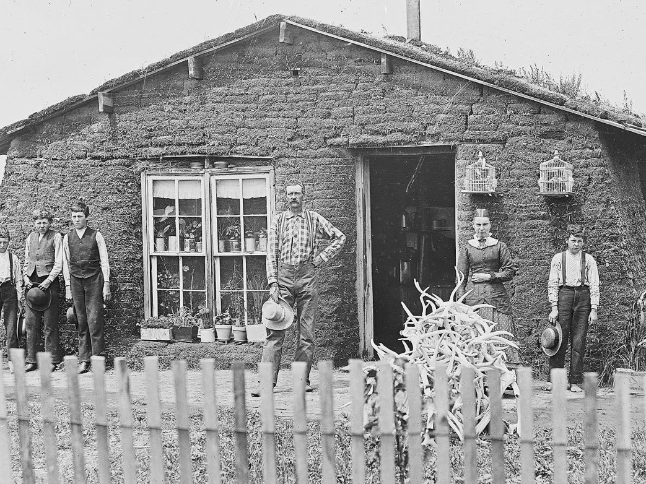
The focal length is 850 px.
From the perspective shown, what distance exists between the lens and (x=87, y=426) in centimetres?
733

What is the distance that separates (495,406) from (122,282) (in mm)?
8118

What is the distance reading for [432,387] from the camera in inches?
187

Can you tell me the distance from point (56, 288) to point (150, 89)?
8.81ft

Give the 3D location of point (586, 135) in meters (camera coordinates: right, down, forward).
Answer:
(2.75, -1.11, 8.84)

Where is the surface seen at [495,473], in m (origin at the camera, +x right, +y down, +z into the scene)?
(0.63, 0.85, 3.10)

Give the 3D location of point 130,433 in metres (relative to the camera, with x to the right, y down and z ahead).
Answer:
(-0.78, 0.77, 3.47)

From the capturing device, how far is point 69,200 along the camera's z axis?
10.7m

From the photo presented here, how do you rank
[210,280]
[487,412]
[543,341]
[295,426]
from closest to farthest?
[295,426] < [487,412] < [543,341] < [210,280]

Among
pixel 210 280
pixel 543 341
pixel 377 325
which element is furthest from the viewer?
pixel 377 325

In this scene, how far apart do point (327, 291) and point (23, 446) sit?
6.25 metres

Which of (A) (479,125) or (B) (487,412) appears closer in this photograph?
(B) (487,412)

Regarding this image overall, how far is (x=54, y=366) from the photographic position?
418 inches

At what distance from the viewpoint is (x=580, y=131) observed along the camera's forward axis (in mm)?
8859

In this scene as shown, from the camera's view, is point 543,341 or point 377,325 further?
point 377,325

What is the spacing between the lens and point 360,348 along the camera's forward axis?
32.6 ft

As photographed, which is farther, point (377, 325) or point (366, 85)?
point (377, 325)

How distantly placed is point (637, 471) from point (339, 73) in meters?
6.04

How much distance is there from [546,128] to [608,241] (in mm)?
1354

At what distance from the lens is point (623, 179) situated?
9296mm

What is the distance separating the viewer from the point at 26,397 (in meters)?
3.76

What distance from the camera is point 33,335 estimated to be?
34.5ft

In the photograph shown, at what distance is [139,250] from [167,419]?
390 centimetres
